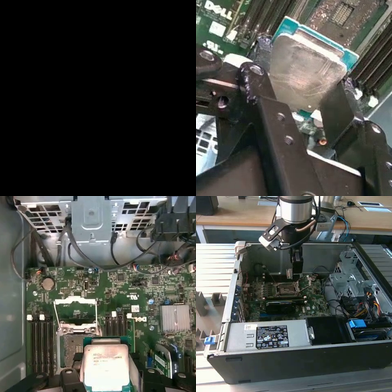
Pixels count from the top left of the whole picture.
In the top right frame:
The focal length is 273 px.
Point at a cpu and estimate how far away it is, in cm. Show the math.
Pixel: (305, 66)
Opposite edges: (271, 52), (334, 86)
Apparent size = √((334 − 271)² + (86 − 52)²) = 72 px
True size ≈ 3.9 cm
Depth = focal length × true size / apparent size = 273 × 3.9 / 72 = 14.8 cm
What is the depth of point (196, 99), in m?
0.100
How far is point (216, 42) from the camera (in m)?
0.265
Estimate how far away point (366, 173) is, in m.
0.090
